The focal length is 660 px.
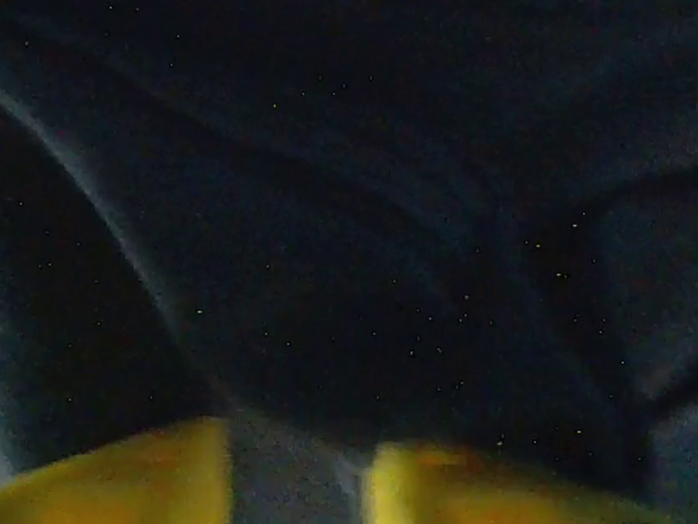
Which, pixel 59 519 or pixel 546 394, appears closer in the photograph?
pixel 59 519

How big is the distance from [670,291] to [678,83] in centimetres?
2.8

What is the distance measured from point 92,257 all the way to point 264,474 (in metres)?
0.044

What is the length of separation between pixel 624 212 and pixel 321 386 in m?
0.045

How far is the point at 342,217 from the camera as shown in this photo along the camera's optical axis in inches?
3.15

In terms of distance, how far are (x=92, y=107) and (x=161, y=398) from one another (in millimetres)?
42

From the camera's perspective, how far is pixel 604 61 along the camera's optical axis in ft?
0.254

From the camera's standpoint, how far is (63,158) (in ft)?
0.231

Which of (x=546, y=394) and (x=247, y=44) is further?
(x=546, y=394)

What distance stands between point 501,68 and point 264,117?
28 mm

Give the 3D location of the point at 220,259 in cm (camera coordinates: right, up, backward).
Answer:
(-1.6, 0.0, -8.0)

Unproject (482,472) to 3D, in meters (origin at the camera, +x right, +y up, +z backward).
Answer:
(0.015, -0.023, -0.077)

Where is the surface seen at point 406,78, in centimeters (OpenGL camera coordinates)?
(0.7, 2.1, -7.5)

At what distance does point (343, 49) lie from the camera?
7.3 centimetres

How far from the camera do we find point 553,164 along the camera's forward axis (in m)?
0.082

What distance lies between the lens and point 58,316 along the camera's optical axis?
82 mm

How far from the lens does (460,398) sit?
0.295ft

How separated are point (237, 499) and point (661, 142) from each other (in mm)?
79

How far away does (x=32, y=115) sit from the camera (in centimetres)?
6.7

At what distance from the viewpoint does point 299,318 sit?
0.276 ft
